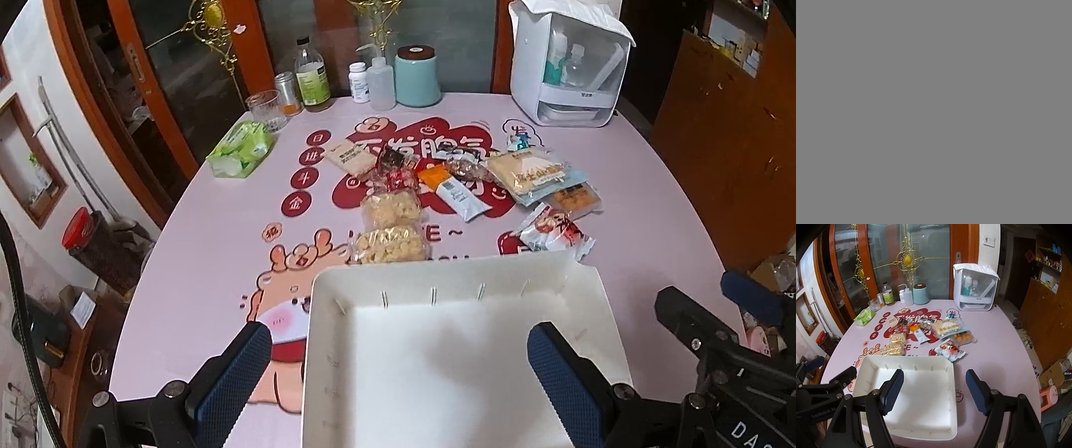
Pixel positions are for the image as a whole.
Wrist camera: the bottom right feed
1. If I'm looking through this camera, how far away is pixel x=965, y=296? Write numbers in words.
fifty-four centimetres
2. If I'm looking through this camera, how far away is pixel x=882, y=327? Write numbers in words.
fifty-six centimetres
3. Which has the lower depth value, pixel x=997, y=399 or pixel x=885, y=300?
pixel x=997, y=399
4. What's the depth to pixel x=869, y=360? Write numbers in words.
thirty-four centimetres
